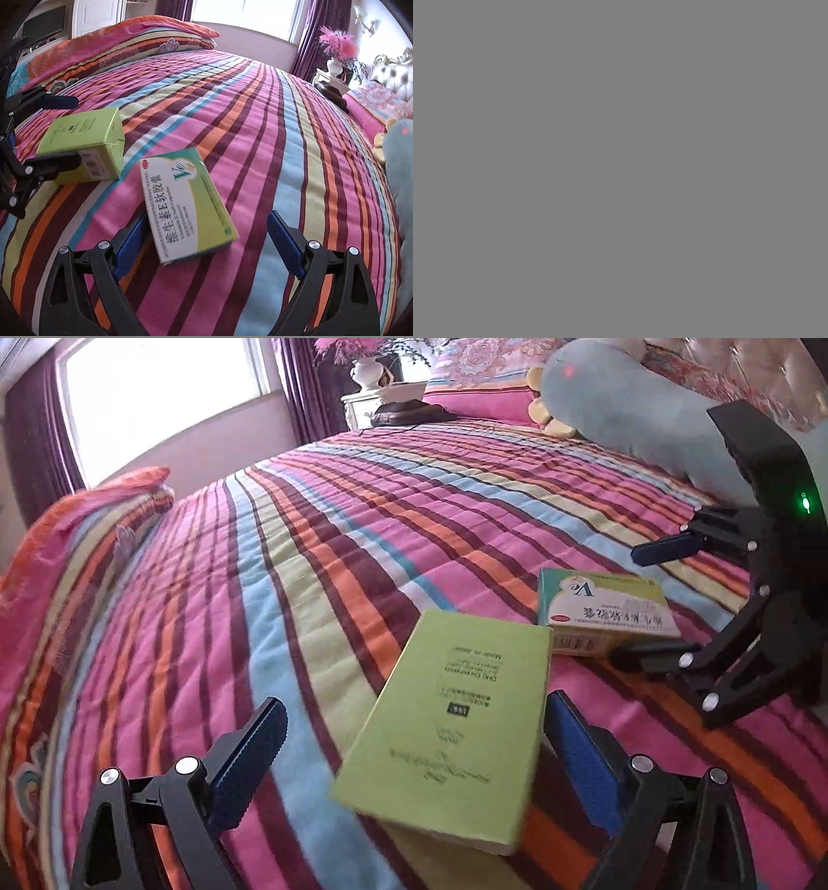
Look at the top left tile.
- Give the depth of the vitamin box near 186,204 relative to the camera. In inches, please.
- ~4.1 in
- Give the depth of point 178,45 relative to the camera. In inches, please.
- ~24.7 in
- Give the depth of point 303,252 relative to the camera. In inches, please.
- ~2.6 in
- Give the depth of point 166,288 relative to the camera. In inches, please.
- ~3.2 in
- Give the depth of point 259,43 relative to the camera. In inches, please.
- ~64.5 in
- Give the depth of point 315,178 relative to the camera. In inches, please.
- ~6.8 in
